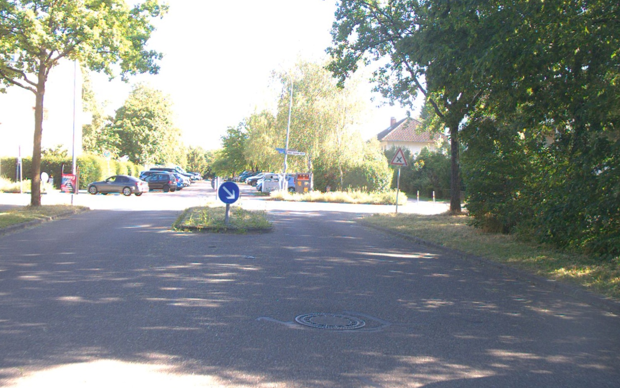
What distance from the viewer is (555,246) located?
46.0 feet

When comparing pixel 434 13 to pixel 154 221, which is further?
pixel 154 221

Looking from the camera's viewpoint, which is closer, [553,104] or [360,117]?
[553,104]

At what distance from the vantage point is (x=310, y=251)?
1374 cm

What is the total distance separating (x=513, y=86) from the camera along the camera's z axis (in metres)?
12.5

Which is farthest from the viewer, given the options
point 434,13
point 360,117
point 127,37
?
point 360,117

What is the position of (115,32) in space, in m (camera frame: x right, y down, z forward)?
(-6.54, -5.17, 22.17)

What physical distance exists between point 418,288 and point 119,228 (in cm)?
1169

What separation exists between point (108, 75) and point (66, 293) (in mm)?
20443

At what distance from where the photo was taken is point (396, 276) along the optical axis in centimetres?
1083

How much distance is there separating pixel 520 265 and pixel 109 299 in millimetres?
7545

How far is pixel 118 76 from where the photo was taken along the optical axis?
2743 centimetres

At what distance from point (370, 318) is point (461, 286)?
2.98 metres

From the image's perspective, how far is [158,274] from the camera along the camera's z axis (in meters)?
10.2

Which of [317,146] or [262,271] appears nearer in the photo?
[262,271]

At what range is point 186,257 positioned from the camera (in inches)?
486

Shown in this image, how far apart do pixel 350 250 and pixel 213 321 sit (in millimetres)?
7660

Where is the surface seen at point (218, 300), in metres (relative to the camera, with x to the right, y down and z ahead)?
(-1.14, 1.25, 8.28)

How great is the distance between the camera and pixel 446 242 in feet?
53.1

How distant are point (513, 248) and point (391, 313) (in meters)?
7.30

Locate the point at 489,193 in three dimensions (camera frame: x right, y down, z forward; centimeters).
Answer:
(475, -1, 1791)

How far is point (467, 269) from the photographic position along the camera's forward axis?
40.3 feet

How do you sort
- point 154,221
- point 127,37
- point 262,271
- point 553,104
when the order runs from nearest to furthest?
point 262,271, point 553,104, point 154,221, point 127,37
